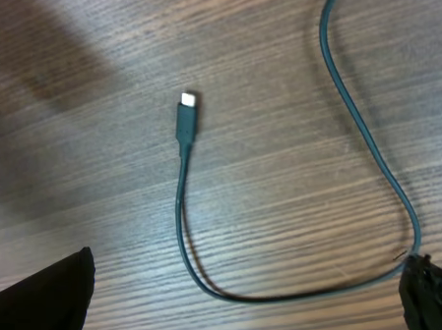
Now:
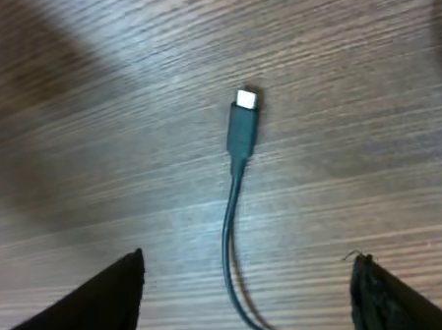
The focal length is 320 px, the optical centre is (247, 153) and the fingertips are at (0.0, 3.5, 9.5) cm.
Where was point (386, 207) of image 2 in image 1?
[294, 176]
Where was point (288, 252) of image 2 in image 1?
[228, 219]
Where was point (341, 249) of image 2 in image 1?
[266, 213]
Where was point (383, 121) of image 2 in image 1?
[283, 112]
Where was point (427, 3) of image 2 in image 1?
[299, 35]
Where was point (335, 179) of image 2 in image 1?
[256, 157]
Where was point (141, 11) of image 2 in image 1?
[111, 38]
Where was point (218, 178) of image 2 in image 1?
[170, 161]
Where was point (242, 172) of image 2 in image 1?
[188, 156]
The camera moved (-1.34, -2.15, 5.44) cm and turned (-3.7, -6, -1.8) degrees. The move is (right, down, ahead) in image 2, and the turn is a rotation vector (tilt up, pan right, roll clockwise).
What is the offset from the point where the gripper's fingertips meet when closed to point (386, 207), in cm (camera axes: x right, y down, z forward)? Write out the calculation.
In image 1: (294, 176)
Lens distortion: small
With the camera's turn undone = (294, 176) rotated by (3.7, 6, 1.8) degrees = (328, 158)
Disparity in x = 328 - 386 = -58 px
Pixels from centre = 328 - 247 = 81 px
Depth = (focal length * move right - pixels from centre * move ahead) / disparity = (320 * (-1.34) - 81 * 5.44) / (-58) = (-428.8 - 440.64) / (-58) = -869.44 / (-58) = 15.0 cm
Right of the camera = (x - centre x) * depth / focal length = (386 - 247) * 15.0 / 320 = 6.5 cm
Down from the camera = (y - centre y) * depth / focal length = (207 - 153) * 15.0 / 320 = 2.5 cm
Offset = (right, down, depth) - fingertips = (6.5, 2.5, 15.0) - (0.0, 3.5, 9.5) = (6.5, -1.0, 5.5) cm
If I closed now, would that point be between the fingertips? no
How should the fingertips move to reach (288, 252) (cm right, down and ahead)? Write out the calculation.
In image 1: (228, 219)
Lens distortion: small
With the camera's turn undone = (228, 219) rotated by (3.7, 6, 1.8) degrees = (260, 198)
Disparity in y = 198 - 252 = -54 px
Pixels from centre = 198 - 153 = 45 px
Depth = (focal length * move down - pixels from centre * move ahead) / disparity = (320 * (-2.15) - 45 * 5.44) / (-54) = (-688 - 244.8) / (-54) = -932.8 / (-54) = 17.3 cm
Right of the camera = (x - centre x) * depth / focal length = (288 - 247) * 17.3 / 320 = 2.2 cm
Down from the camera = (y - centre y) * depth / focal length = (252 - 153) * 17.3 / 320 = 5.4 cm
Offset = (right, down, depth) - fingertips = (2.2, 5.4, 17.3) - (0.0, 3.5, 9.5) = (2.2, 1.9, 7.8) cm
If I closed now, would that point be between the fingertips? no
